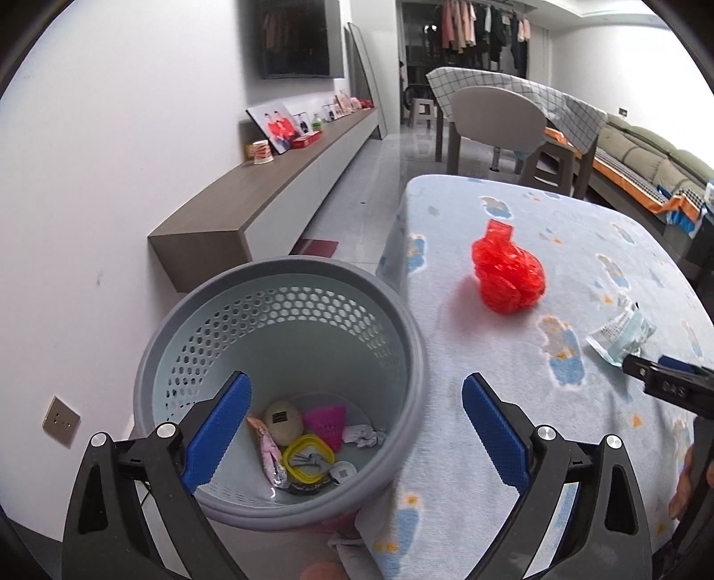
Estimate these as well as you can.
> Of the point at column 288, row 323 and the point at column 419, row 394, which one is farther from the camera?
The point at column 288, row 323.
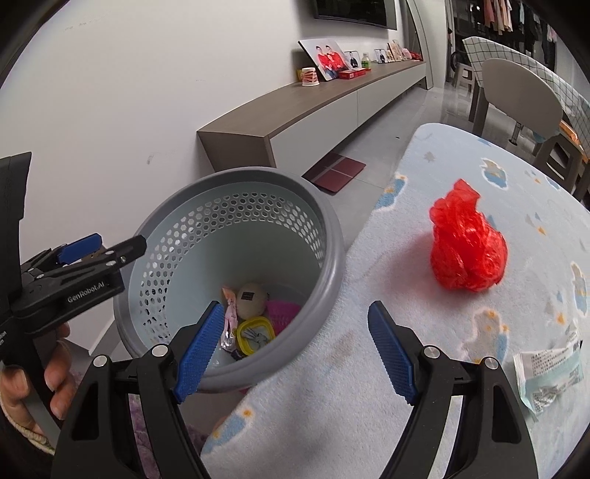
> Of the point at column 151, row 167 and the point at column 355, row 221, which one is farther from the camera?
The point at column 355, row 221.
